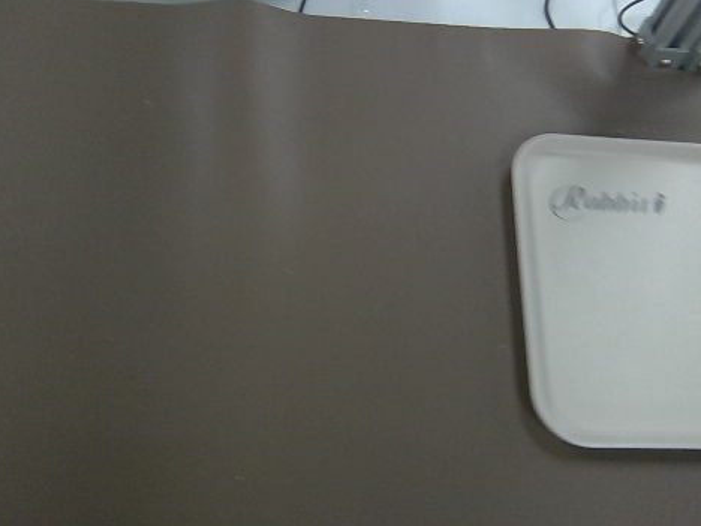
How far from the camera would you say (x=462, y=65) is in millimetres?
535

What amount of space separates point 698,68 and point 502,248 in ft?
0.76

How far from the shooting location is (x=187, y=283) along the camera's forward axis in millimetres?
466

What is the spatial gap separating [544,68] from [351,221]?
203mm

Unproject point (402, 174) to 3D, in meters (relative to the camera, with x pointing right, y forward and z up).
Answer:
(0.037, 0.501, 0.064)

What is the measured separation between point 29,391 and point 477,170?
0.33 m

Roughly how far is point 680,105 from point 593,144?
89 millimetres

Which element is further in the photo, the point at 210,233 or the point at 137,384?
the point at 210,233

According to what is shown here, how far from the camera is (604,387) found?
45.1 centimetres

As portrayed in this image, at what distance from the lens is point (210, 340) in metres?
0.45

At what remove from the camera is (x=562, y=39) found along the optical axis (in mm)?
545

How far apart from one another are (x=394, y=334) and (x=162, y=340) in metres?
0.15

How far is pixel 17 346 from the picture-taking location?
448mm

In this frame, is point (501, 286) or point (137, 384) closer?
point (137, 384)

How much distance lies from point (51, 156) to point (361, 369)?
0.850 ft

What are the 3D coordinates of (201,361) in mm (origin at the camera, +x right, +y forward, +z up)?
(-93, 449, -62)

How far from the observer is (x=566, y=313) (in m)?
0.47

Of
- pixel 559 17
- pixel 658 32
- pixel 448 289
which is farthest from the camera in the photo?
pixel 559 17

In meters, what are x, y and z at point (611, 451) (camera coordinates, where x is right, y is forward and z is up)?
(0.167, 0.438, -0.121)

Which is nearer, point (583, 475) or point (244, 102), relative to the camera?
point (583, 475)

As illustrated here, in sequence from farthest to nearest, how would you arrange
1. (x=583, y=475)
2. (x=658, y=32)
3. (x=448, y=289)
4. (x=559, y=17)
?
(x=559, y=17)
(x=658, y=32)
(x=448, y=289)
(x=583, y=475)

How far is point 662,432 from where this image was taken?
441 millimetres

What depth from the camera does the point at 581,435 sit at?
0.44m
